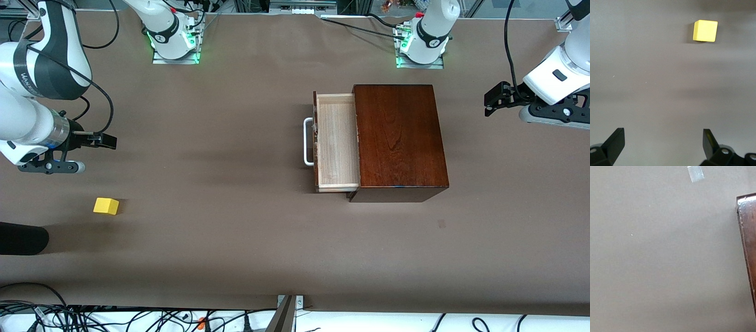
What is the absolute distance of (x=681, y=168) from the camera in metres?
0.564

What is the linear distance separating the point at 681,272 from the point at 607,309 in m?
0.165

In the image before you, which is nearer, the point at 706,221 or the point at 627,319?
the point at 706,221

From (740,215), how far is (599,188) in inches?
13.13

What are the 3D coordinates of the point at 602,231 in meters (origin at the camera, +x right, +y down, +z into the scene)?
(-0.130, -0.032, 0.601)

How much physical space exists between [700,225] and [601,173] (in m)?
0.206

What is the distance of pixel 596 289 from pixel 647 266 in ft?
0.367

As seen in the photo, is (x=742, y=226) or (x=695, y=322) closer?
(x=742, y=226)

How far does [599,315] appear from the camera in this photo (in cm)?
61.6

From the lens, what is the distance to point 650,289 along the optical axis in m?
0.592

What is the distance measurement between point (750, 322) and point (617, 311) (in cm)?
26.2

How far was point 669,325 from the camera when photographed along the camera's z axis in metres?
0.591

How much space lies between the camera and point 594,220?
602 millimetres

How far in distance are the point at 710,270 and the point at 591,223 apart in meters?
0.244

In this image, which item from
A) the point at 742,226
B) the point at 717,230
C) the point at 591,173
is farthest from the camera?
the point at 591,173

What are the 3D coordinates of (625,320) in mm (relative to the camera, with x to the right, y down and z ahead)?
(-92, 141, 607)

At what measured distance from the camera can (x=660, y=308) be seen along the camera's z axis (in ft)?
1.941

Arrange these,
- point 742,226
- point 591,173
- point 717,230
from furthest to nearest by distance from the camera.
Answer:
point 591,173 > point 717,230 > point 742,226

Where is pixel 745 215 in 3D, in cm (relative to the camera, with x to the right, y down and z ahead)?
(8.4, -3.9, 34.9)

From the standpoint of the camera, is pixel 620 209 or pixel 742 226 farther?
pixel 620 209

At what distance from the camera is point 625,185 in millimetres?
586

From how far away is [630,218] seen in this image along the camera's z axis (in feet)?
1.933

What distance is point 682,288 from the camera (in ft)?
1.903
